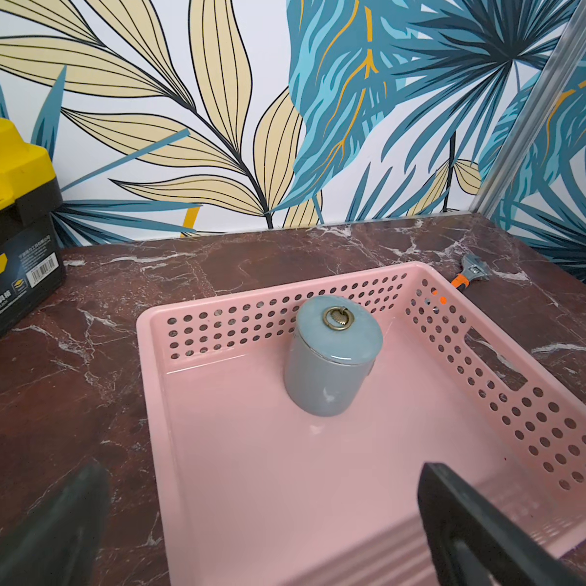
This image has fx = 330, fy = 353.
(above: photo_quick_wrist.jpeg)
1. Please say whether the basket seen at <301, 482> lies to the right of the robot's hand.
yes
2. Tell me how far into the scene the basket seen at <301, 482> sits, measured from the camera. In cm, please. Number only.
28.2
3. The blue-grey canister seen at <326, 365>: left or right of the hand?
right
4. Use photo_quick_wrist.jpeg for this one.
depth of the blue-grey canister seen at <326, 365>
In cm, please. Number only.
28.0
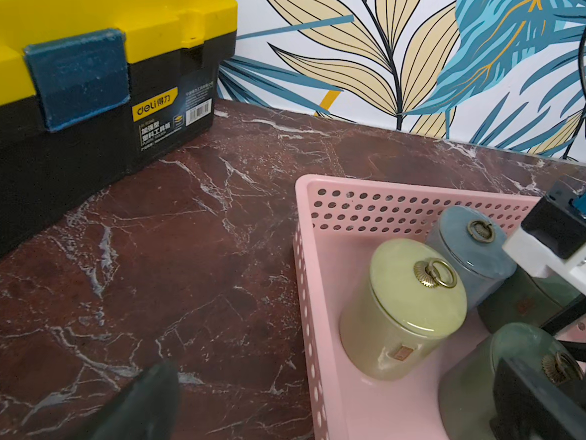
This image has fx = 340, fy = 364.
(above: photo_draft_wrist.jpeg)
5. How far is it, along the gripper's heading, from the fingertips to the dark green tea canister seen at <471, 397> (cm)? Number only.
9.5
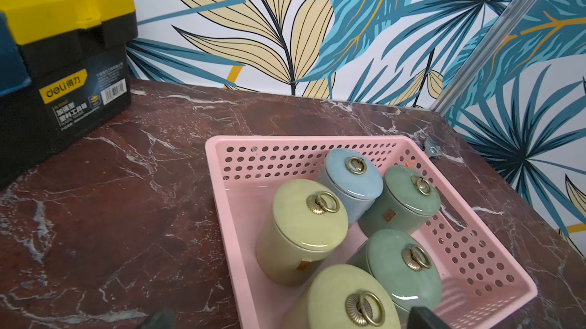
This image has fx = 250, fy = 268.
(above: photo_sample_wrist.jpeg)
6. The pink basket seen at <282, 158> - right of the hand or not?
no
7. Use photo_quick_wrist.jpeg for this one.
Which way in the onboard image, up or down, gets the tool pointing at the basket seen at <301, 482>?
down
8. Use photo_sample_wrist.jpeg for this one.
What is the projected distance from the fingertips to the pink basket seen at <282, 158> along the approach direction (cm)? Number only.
25.1
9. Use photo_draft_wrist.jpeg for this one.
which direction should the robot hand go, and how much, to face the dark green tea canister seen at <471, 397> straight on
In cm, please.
10.3 right / 16.1 down
